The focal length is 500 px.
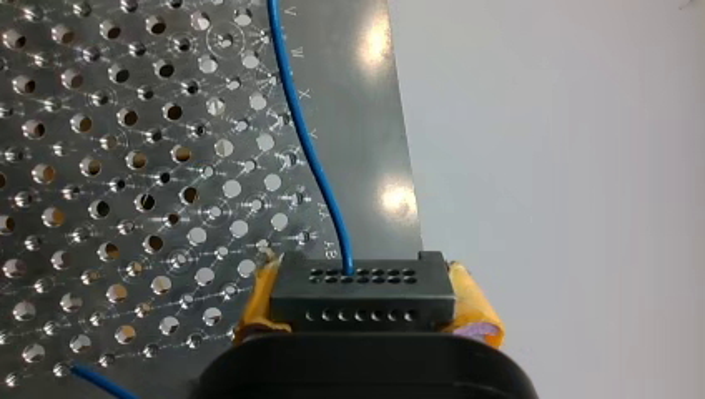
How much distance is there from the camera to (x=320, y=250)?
9.96 inches

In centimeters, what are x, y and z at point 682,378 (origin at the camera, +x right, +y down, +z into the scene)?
(21.4, 10.8, 32.7)

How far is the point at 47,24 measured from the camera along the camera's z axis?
22.3 cm

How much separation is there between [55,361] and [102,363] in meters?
0.020

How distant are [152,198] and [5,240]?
0.212ft

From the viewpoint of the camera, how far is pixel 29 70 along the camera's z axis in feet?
0.731

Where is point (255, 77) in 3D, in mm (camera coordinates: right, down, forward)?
(-48, -66, 242)

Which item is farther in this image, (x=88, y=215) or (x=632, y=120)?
(x=632, y=120)

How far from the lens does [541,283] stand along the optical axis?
0.298 meters

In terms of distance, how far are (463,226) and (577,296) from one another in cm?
8.6

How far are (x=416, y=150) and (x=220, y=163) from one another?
0.106 meters

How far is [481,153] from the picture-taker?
28.6 centimetres

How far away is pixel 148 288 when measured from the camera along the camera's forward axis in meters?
0.238

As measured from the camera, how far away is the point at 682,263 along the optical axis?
12.69 inches

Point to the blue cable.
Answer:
(303, 140)

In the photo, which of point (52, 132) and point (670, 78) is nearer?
point (52, 132)

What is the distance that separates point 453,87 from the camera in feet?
0.918

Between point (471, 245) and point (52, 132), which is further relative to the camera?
point (471, 245)

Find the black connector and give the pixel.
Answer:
(361, 291)
